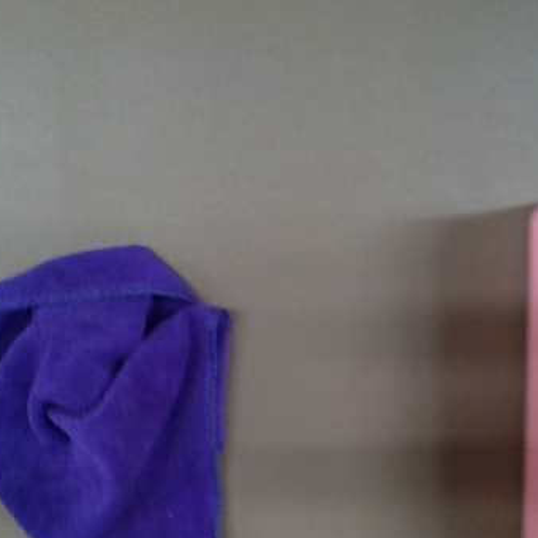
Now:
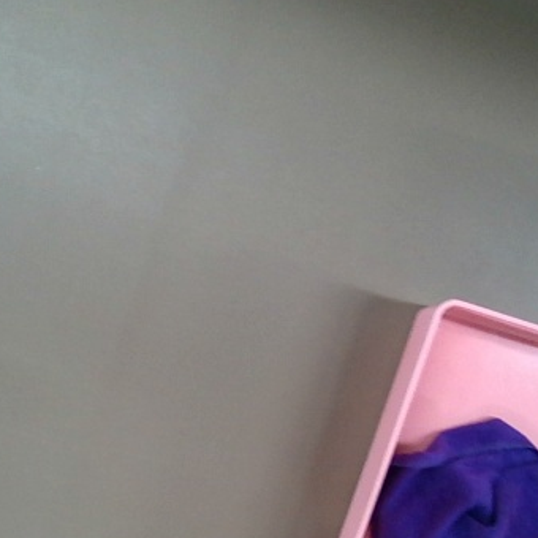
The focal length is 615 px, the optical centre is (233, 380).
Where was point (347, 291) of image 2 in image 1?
[406, 228]
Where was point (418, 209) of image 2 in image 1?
[477, 45]
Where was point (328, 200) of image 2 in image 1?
[322, 91]
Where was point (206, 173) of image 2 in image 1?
[109, 128]
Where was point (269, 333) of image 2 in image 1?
[309, 339]
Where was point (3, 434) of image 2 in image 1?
out of view
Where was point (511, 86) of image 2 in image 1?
out of view
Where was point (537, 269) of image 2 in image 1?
out of view
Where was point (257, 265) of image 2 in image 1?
[248, 243]
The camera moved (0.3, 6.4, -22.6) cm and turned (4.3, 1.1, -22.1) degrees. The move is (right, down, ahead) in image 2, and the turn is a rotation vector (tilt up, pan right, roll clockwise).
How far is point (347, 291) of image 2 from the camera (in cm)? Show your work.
Match in image 1: (406, 228)
Lens distortion: small
Corrected for the turn = (406, 228) rotated by (-4.3, -1.1, 22.1) degrees = (427, 348)
Disparity in x = 427 − 347 = 80 px
Pixels from centre = 427 − 233 = 194 px
Depth = (focal length × move right − pixels from centre × move ahead) / disparity = (615 × 0.3 − 194 × (-22.6)) / 80 = (184.5 − (-4384.4)) / 80 = 4568.9 / 80 = 57.1 cm
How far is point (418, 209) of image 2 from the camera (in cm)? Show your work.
Match in image 1: (477, 45)
Lens distortion: small
Corrected for the turn = (477, 45) rotated by (-4.3, -1.1, 22.1) degrees = (551, 212)
Disparity in x = 551 − 418 = 133 px
Pixels from centre = 551 − 233 = 318 px
Depth = (focal length × move right − pixels from centre × move ahead) / disparity = (615 × 0.3 − 318 × (-22.6)) / 133 = (184.5 − (-7186.8)) / 133 = 7371.3 / 133 = 55.4 cm
